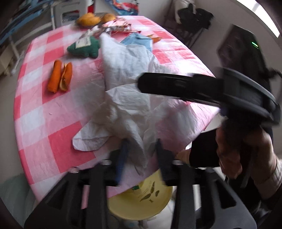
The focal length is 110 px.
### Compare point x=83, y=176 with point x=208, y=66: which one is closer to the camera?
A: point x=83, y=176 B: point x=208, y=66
A

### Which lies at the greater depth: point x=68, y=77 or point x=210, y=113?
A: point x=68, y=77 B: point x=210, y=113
B

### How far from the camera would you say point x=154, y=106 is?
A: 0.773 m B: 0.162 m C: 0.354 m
B

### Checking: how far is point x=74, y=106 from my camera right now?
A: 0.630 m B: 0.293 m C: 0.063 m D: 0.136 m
D

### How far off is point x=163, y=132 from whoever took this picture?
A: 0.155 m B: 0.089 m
A

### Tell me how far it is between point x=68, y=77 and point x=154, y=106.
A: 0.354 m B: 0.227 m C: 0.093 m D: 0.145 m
D

